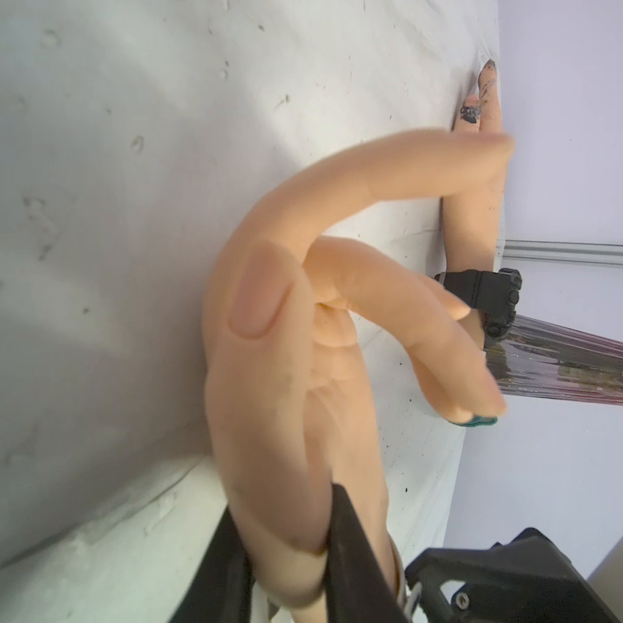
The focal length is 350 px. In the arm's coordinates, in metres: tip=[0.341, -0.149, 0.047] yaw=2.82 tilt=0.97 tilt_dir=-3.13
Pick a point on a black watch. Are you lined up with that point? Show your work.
Black watch: at (488, 290)
Where the gripper would land if it went straight down: (210, 461)
Error right in the picture ~ 0.230 m
Error up in the picture ~ 0.028 m
Picture right, in the arm's axes = (cos(yaw), sin(yaw)) = (cos(2.82), sin(2.82)) = (-0.949, 0.316)
Picture up, in the arm's axes = (-sin(yaw), cos(yaw)) = (-0.316, -0.949)
Move = error right * picture right + error up * picture up = 0.230 * (-0.949, 0.316) + 0.028 * (-0.316, -0.949) = (-0.227, 0.046) m
Goal = tip + move = (0.341, -0.149) + (-0.227, 0.046) = (0.114, -0.103) m
Length of the move = sqrt((-0.227)**2 + 0.046**2) = 0.232 m
Lined up (within 0.02 m)? 0.232 >= 0.02, so no
